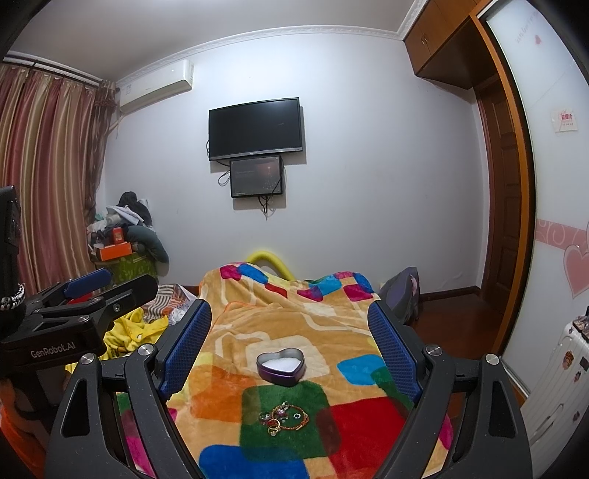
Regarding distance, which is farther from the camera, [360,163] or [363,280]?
[360,163]

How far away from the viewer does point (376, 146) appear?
155.9 centimetres

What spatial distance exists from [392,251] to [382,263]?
12.7 cm

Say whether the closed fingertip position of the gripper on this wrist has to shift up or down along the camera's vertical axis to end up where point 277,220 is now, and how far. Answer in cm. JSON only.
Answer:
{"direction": "up", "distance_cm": 21.5}

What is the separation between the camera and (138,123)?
166.9 centimetres

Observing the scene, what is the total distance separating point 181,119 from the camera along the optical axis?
5.375ft

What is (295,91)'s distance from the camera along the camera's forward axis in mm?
1523

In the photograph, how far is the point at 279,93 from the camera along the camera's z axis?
153.8 cm

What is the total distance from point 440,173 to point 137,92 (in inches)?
113.17

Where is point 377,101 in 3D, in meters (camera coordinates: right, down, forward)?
(0.734, -1.155, 1.475)

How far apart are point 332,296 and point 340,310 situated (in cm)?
11.1

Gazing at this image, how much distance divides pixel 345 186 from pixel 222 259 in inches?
45.22

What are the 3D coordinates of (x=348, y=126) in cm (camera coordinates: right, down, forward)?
(47.1, -90.4, 154.7)

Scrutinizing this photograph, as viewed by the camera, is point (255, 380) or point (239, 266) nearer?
point (255, 380)

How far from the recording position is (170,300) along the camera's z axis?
1.136 meters

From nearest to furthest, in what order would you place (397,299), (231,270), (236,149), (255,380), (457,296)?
(255,380)
(231,270)
(397,299)
(236,149)
(457,296)

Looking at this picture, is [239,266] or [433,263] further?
[433,263]

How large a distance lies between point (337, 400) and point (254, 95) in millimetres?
1958

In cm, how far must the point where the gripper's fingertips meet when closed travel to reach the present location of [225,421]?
29.8

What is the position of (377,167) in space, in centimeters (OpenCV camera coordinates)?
(69.8, -59.2, 159.0)

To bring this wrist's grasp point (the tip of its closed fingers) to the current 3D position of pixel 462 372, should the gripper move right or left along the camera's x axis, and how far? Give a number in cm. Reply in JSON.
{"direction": "right", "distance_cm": 7.3}

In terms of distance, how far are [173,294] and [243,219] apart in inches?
32.17

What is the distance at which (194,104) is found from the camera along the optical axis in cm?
160.2

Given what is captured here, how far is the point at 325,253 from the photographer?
1.761 meters

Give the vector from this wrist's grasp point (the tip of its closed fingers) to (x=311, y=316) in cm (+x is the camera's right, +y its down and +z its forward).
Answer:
(6.9, 17.5, 51.1)

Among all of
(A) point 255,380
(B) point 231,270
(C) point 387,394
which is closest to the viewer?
(C) point 387,394

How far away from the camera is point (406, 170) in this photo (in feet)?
5.149
